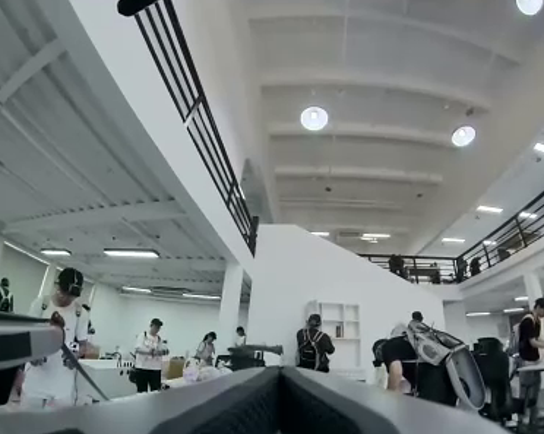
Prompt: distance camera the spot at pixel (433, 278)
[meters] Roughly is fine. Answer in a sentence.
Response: Looking through the camera, the spot at pixel (433, 278) is about 6.21 m away.

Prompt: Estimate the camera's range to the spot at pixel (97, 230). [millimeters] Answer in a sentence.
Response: From the lens, the spot at pixel (97, 230) is about 3665 mm away.

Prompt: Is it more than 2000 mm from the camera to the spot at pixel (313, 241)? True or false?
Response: True

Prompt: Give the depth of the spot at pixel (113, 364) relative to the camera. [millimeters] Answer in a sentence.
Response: Measured from the camera, the spot at pixel (113, 364) is 3393 mm away.

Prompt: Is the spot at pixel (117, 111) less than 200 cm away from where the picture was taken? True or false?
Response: True

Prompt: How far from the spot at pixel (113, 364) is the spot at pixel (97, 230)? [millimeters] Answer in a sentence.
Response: The straight-line distance between the spot at pixel (97, 230) and the spot at pixel (113, 364) is 2796 mm.

